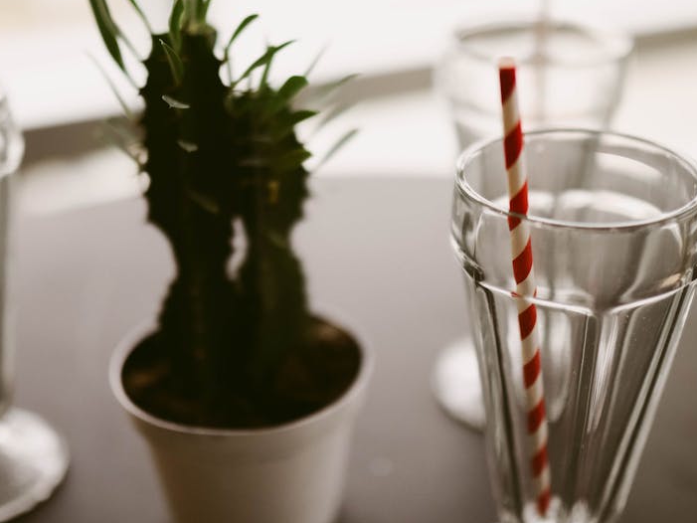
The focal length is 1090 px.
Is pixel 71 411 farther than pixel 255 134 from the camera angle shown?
Yes

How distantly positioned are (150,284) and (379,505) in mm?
333

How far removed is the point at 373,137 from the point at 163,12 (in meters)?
0.52

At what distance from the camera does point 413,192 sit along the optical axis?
3.45 feet

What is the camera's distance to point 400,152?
2.09 metres

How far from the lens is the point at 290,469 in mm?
585

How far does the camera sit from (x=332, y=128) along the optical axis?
2.18 m

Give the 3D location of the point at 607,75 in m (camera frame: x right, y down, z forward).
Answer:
(0.18, -0.13, 0.75)

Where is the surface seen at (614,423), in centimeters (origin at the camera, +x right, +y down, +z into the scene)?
(14, 8, 55)

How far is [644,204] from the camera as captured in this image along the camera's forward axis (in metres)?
0.58

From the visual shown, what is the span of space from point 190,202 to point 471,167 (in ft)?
0.47

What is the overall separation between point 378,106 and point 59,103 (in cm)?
55

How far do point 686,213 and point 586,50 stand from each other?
35 centimetres

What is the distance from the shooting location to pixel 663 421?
72 cm

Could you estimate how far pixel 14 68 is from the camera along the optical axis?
178 cm

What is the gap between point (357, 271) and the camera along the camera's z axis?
91 cm

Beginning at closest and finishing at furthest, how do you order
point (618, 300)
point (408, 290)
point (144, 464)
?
point (618, 300) → point (144, 464) → point (408, 290)

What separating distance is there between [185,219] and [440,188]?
53 cm

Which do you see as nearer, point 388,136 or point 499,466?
point 499,466

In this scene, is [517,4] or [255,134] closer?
[255,134]

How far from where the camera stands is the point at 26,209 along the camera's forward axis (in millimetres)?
1784

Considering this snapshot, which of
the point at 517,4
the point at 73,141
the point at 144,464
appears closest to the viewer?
the point at 144,464

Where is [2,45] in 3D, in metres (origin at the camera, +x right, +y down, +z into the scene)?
(-0.57, -0.36, 1.80)
